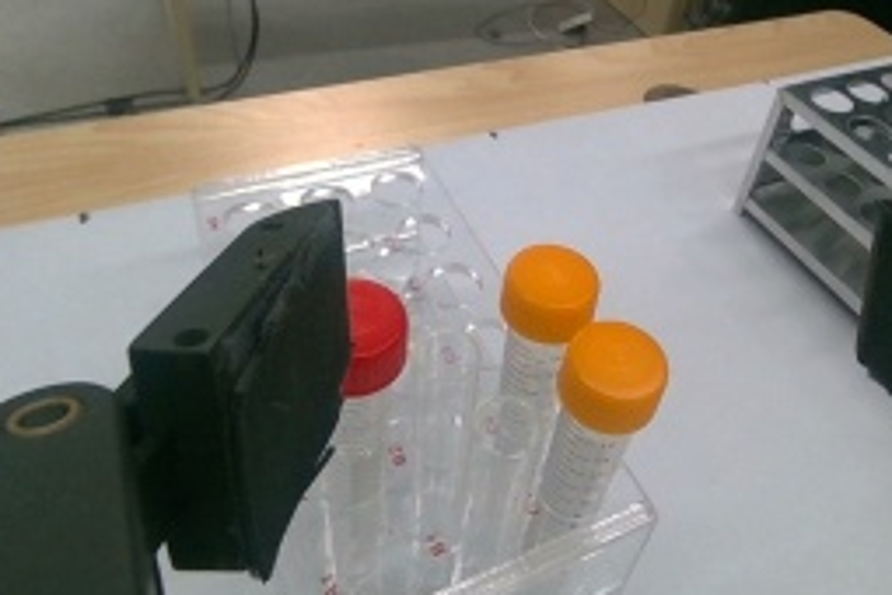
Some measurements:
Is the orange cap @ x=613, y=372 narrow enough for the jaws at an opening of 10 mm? No
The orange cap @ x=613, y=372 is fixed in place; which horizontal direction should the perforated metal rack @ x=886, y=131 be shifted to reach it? left
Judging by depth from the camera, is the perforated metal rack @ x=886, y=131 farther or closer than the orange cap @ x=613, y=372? farther
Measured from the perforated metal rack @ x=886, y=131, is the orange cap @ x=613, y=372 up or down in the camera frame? down
